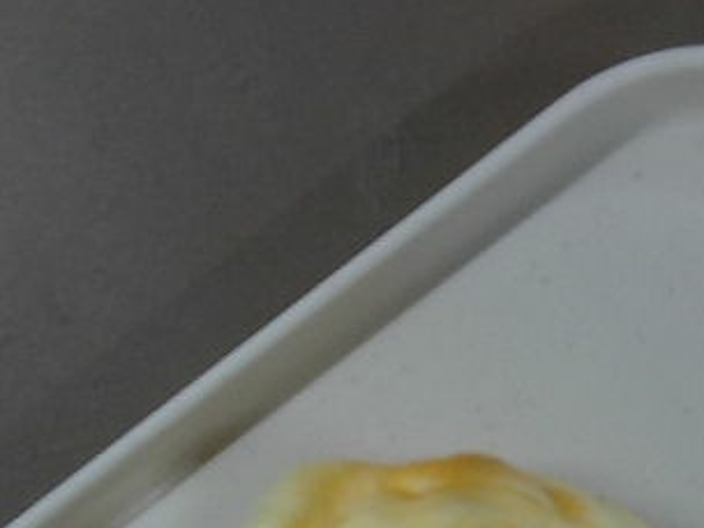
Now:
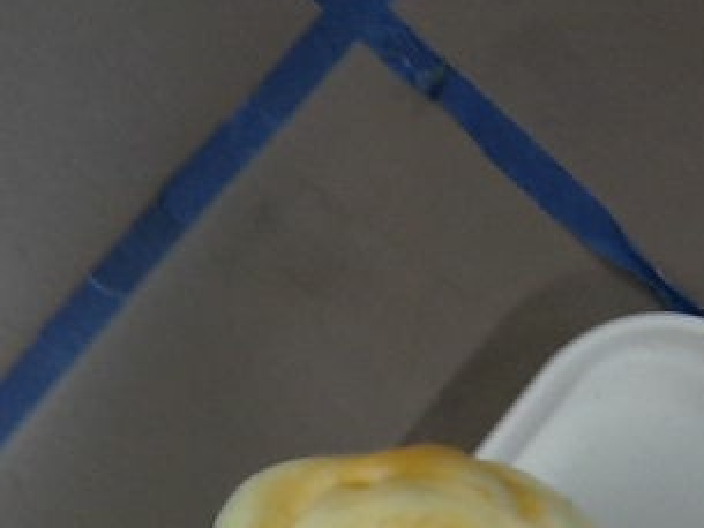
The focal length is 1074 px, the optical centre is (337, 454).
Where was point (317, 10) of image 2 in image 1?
out of view
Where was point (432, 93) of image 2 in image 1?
out of view
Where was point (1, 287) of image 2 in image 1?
out of view
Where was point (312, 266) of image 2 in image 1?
out of view
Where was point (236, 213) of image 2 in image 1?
out of view
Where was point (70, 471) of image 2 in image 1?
out of view
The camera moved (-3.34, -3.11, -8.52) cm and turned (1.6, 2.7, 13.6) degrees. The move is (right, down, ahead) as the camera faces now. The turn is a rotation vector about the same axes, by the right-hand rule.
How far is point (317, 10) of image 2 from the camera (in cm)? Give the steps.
Same point in image 1: out of view, so can't triangulate
Depth by eye ≈ 24.0 cm
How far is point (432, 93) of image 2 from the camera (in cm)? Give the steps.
Same point in image 1: out of view, so can't triangulate
Depth by eye ≈ 24.2 cm
